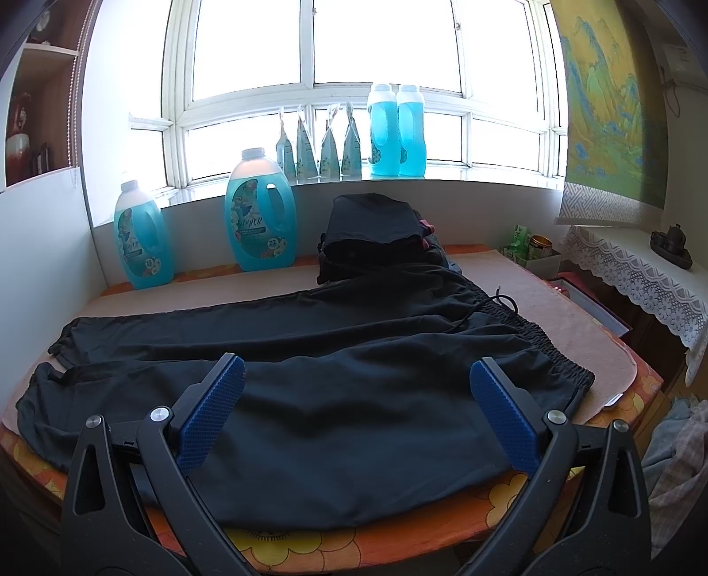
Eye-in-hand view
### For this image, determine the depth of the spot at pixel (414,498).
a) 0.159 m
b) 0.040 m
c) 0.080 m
a

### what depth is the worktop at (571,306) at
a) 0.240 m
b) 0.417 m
b

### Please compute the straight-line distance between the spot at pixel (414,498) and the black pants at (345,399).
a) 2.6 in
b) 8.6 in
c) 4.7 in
c

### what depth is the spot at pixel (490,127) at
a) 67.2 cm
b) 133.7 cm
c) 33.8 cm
b

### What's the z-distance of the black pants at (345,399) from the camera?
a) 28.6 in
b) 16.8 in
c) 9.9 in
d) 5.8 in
c

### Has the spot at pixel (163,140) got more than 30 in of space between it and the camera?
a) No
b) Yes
b

